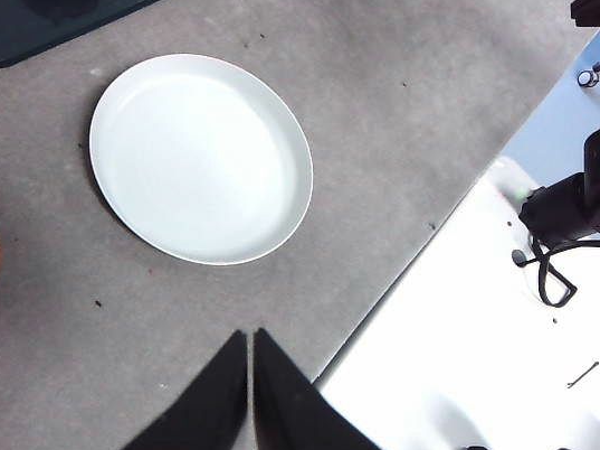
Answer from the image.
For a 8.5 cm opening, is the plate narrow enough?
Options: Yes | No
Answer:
No
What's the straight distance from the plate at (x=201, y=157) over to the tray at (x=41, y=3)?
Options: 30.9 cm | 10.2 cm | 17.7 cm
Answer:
17.7 cm
